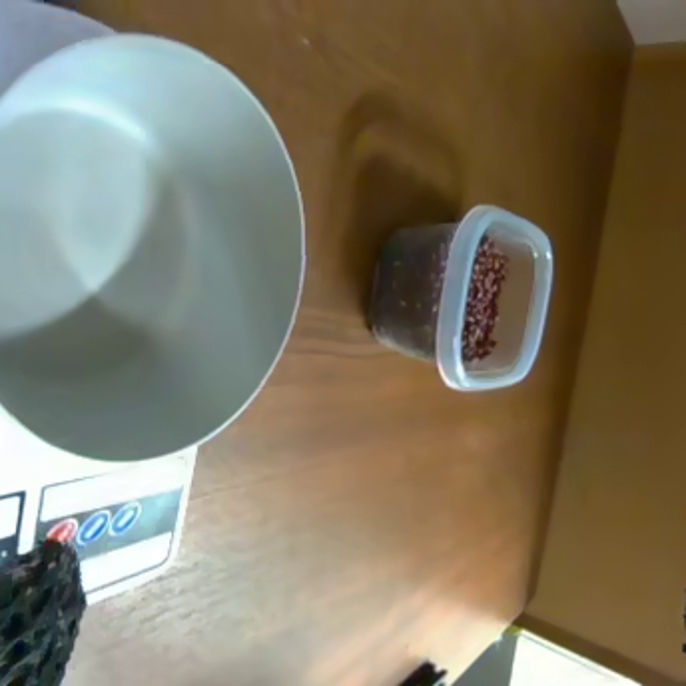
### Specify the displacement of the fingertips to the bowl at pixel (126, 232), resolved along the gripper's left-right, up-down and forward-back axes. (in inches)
3.6 inches to the left, 0.6 inches up, 5.8 inches forward

